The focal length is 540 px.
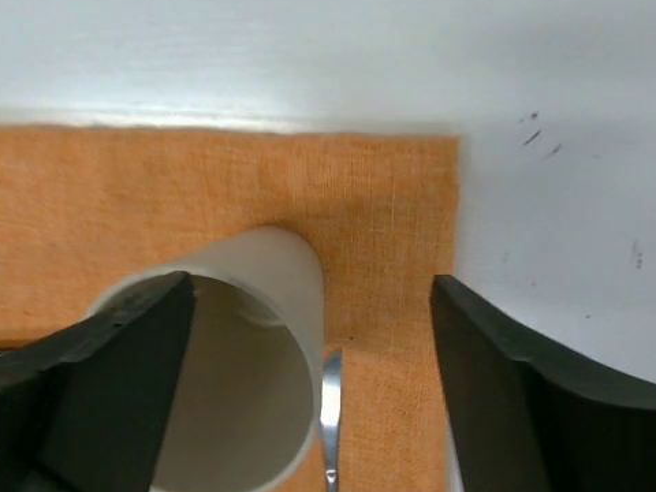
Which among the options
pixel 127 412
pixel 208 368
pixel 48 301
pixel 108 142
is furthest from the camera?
pixel 48 301

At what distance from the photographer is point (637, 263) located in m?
0.293

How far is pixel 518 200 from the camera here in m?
0.288

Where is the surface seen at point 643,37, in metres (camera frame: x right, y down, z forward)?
(0.160, -0.106, 0.264)

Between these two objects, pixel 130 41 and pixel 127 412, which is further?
pixel 130 41

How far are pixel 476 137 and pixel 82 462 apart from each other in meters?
0.243

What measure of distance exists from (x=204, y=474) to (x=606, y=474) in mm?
167

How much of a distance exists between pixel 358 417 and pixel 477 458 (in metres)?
0.218

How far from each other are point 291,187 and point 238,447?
129mm

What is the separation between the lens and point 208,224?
289 mm

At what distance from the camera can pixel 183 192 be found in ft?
0.930

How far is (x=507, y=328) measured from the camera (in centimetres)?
10.2

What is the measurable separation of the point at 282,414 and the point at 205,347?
0.060 m

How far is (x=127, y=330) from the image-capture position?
0.106 meters

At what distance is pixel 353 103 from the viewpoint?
0.279 m

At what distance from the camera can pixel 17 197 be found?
0.291m

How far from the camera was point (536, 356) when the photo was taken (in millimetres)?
88

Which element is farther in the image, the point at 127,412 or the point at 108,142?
the point at 108,142

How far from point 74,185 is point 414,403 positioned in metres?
0.222

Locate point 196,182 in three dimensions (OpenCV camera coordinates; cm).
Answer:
(-6.9, -3.4, 28.1)

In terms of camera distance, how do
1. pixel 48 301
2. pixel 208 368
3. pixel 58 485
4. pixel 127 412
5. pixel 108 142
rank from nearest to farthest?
pixel 58 485, pixel 127 412, pixel 208 368, pixel 108 142, pixel 48 301

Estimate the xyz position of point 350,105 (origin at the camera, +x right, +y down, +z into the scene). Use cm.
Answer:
(1.2, -7.4, 28.0)
